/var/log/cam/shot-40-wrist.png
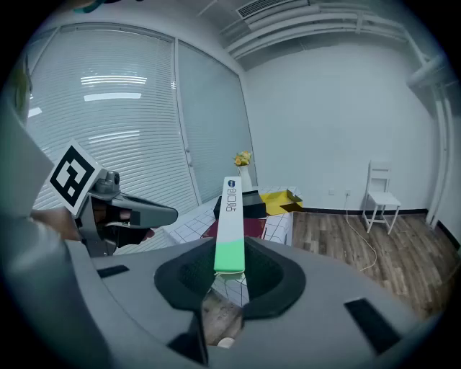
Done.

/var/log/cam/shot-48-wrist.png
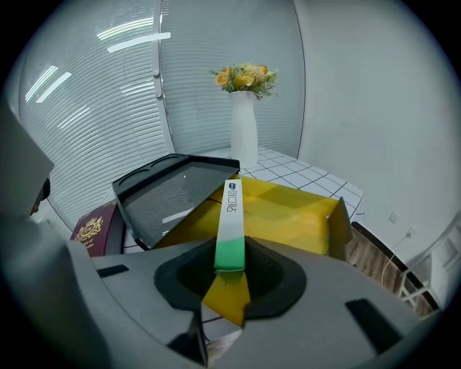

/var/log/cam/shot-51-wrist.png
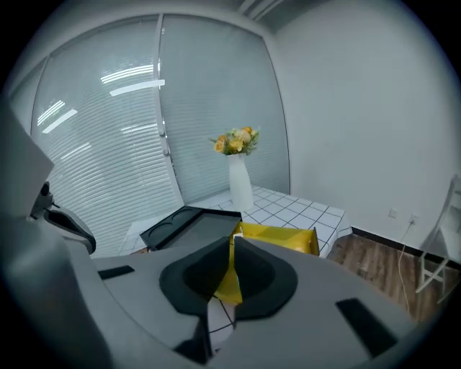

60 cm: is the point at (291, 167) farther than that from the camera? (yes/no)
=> Yes.
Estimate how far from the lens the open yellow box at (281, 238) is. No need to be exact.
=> The depth is 26 cm.
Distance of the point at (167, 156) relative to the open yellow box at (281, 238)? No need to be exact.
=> Around 64 cm, point to point.
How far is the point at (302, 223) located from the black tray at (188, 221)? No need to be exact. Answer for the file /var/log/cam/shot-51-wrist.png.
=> Straight line: 37 cm.
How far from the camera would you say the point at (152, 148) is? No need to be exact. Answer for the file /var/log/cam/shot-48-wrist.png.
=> Roughly 48 cm from the viewpoint.
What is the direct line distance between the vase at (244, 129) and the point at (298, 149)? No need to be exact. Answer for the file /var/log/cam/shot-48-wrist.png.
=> It's about 96 cm.
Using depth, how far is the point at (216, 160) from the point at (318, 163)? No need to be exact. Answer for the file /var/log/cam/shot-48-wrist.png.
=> Best guess: 111 cm.
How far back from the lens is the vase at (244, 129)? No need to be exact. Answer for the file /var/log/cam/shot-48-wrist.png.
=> The vase at (244, 129) sits about 31 cm away.
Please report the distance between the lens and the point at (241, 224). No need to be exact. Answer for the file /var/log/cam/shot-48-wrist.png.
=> Looks like 10 cm.
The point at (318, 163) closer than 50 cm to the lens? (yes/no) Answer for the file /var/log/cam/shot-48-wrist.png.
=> No.
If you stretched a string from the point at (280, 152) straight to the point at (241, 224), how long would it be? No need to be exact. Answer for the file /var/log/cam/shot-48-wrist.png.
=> Close to 95 cm.
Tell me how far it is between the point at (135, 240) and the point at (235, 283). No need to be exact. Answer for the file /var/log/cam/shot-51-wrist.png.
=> Around 46 cm.
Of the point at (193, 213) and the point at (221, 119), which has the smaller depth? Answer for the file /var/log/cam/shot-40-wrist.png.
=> Looks like the point at (193, 213).
